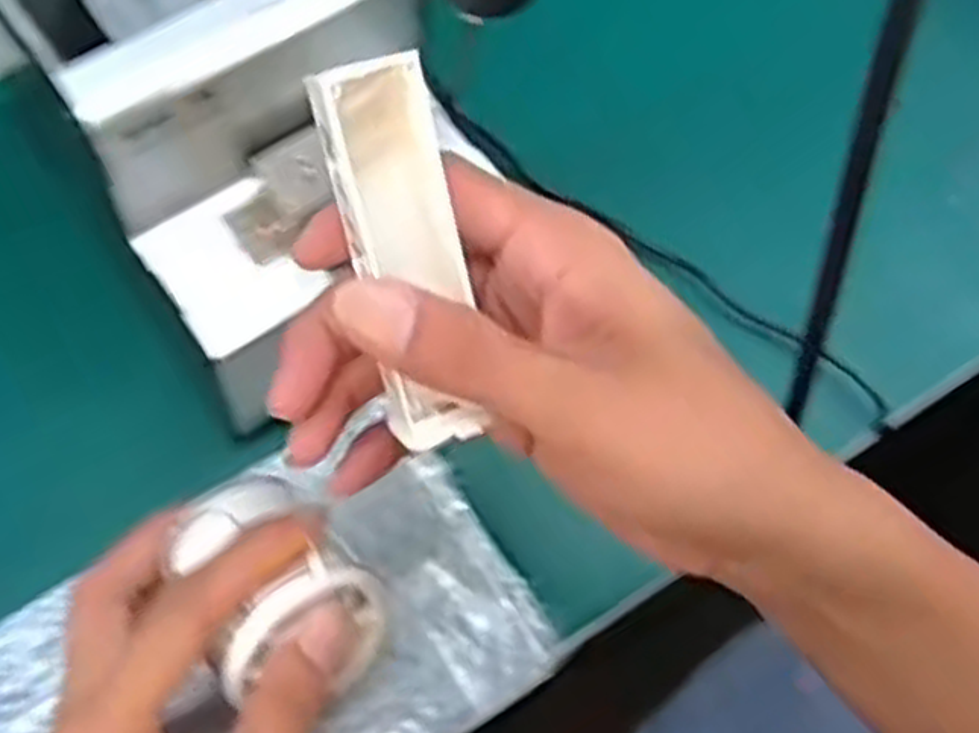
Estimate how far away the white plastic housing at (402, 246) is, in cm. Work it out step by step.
Endpoints: (359, 62), (451, 442)
Physical span ~ 10.4 cm
Span in the image = sqrt((451 - 359)**2 + (442 - 62)**2) = 391 px
Focal length ~ 1110 px
Depth = focal length * physical span / span in the image = 1110 * 10.4 / 391 = 29.5 cm
